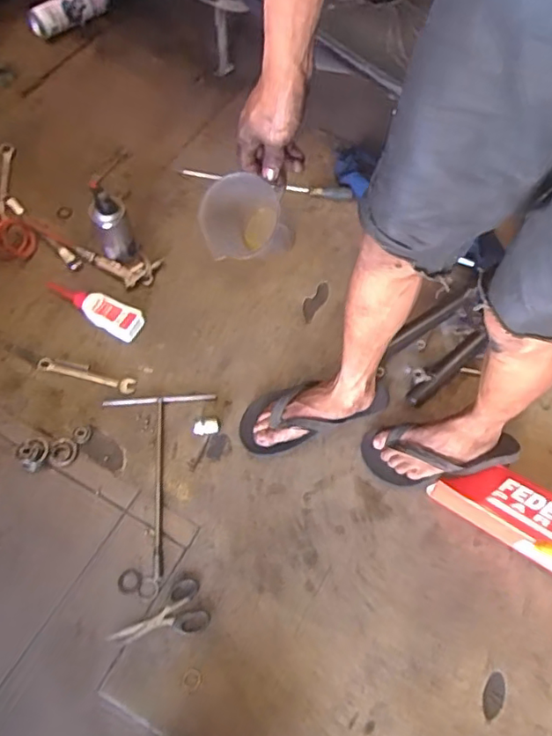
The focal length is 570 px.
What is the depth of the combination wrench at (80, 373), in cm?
108.8
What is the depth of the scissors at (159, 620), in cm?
90.6
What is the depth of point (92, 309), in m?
1.107
